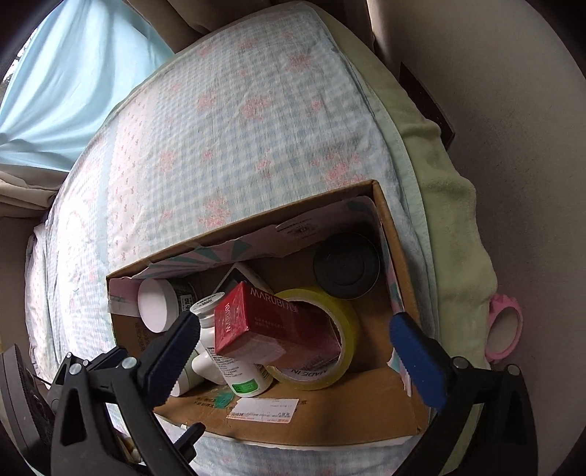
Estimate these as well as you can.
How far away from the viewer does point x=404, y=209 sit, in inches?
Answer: 8 in
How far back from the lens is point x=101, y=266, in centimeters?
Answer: 38 cm
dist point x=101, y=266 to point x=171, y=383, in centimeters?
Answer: 51 cm
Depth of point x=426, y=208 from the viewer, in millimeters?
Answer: 198 mm
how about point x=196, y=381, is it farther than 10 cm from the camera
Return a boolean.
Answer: true
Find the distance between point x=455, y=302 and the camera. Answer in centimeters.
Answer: 18 cm
